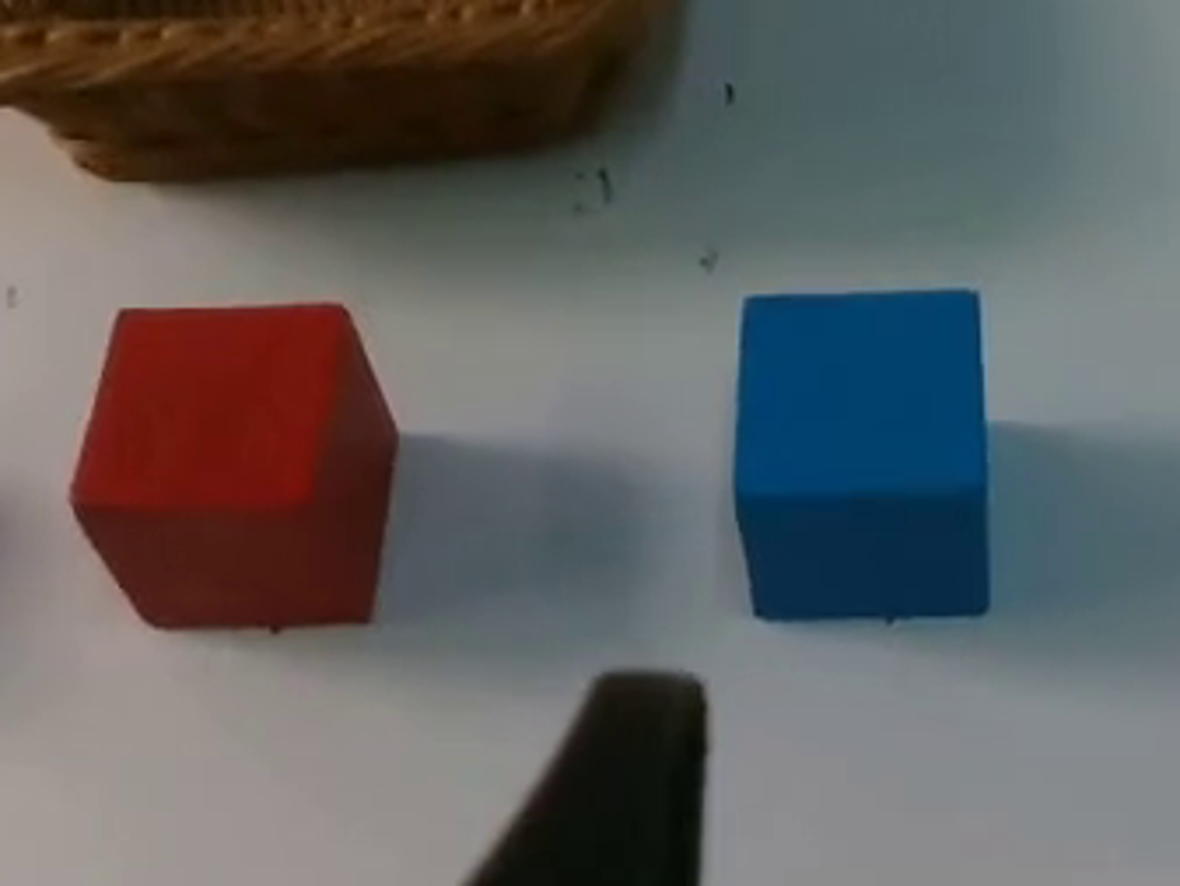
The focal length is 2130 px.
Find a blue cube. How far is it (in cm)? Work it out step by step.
Location: (866, 450)
Endpoints: (861, 292), (861, 618)
Size in pixels = 618 - 292 = 326 px
Real size ≈ 6.9 cm
Distance from the camera = focal length * real size / size in pixels = 2130 * 6.9 / 326 = 45.1 cm
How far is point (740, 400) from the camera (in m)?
0.425
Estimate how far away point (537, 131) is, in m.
0.528
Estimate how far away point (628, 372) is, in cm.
49.4
